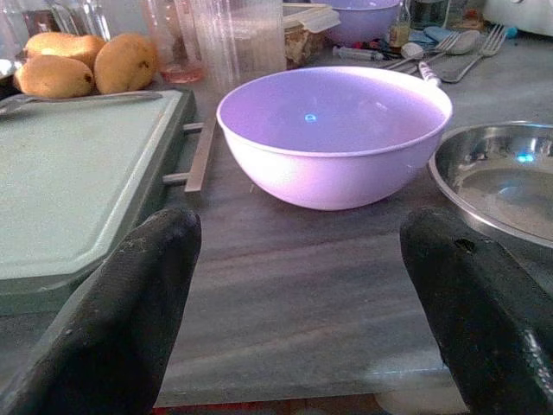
What's the distance to the purple bowl located at <333, 130> from the camera position in millimetres? Roughly is fine.
260 mm

Say the depth of the spot at pixel <458, 80>. Answer in millimetres. Roughly is fine.
394 mm

Is it the spot at pixel <425, 302> or the spot at pixel <204, 137> that's farther from the camera?
The spot at pixel <204, 137>

Let me know the depth of the spot at pixel <295, 32>. Answer in millimetres. Roughly is fine.
426 mm

what depth is the spot at pixel <378, 292> at
Answer in millimetres. Roughly is fine.
172 mm

Could you tell me how far apart the spot at pixel <425, 302> and the purple bowl located at <333, 130> really are in millimetres? Roughly is fine.
192 mm

